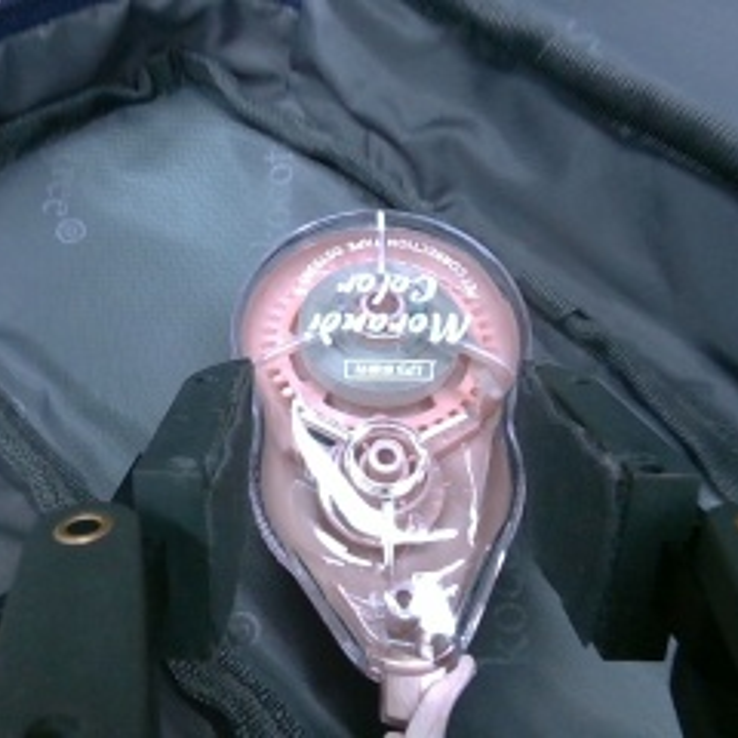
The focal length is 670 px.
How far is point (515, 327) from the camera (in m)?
0.10
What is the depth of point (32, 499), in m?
0.12
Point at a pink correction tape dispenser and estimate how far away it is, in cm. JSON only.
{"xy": [379, 324], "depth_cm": 9.6}
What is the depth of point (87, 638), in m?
0.05
